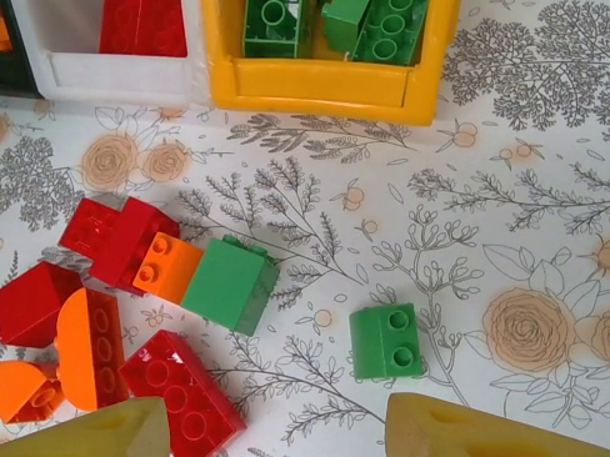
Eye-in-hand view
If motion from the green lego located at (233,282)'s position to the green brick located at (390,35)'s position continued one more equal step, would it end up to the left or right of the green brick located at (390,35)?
right
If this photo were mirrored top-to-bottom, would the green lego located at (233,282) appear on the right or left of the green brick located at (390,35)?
left
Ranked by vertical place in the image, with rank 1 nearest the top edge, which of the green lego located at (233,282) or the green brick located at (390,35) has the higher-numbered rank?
the green lego
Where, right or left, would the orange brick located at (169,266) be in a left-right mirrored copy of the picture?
right
